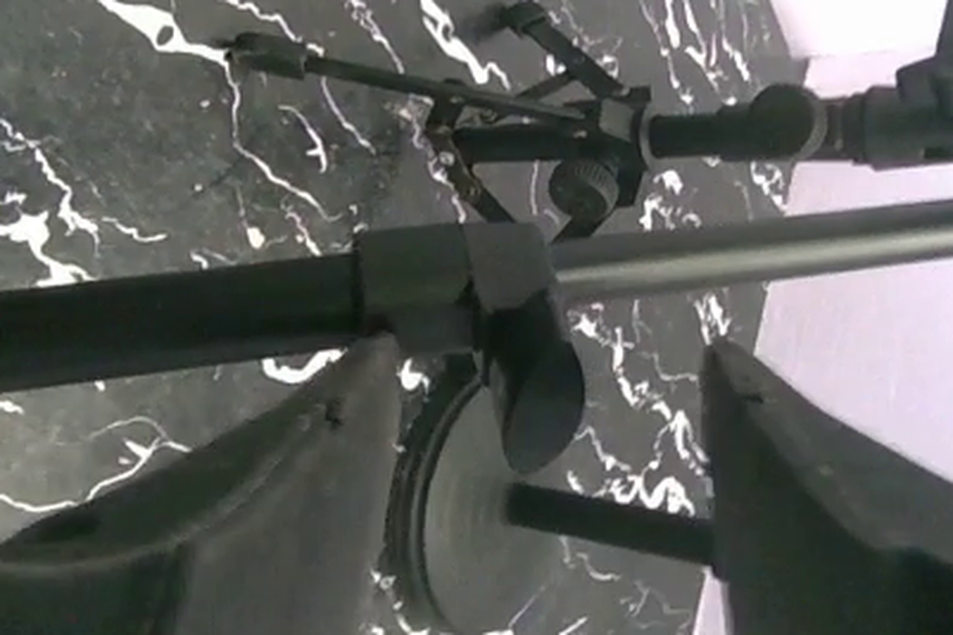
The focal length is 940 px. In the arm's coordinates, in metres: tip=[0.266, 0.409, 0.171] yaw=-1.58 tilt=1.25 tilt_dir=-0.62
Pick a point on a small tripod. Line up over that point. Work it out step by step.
Small tripod: at (604, 139)
Going straight down, the gripper lands at: (4, 321)
Gap right in the image: about 0.131 m
Gap up in the image: about 0.053 m
Image right, in the arm's axes = (cos(yaw), sin(yaw)) = (cos(-1.58), sin(-1.58)) = (-0.009, -1.000)
Image up, in the arm's axes = (-sin(yaw), cos(yaw)) = (1.000, -0.009)
Move = gap right * image right + gap up * image up = 0.131 * (-0.009, -1.000) + 0.053 * (1.000, -0.009) = (0.052, -0.131) m
Goal = tip + move = (0.266, 0.409) + (0.052, -0.131) = (0.318, 0.278) m
Distance to move = sqrt(0.052^2 + (-0.131)^2) = 0.141 m
Lined up before the move (within 0.02 m)? 0.141 >= 0.02, so no
